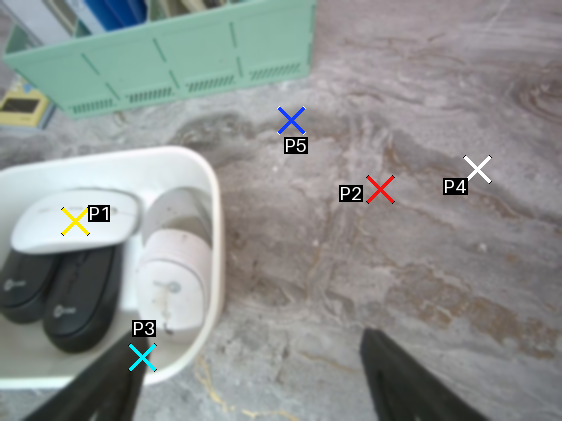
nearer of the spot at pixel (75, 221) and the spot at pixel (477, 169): the spot at pixel (75, 221)
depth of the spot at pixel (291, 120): 28 centimeters
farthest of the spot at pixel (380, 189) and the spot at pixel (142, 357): the spot at pixel (380, 189)
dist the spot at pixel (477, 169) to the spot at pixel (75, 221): 39 centimeters
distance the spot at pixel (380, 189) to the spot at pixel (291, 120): 12 centimeters
